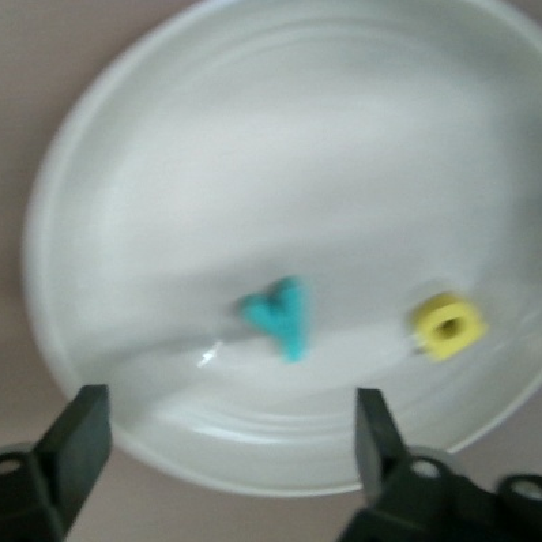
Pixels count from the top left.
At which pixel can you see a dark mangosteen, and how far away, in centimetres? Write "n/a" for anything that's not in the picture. n/a
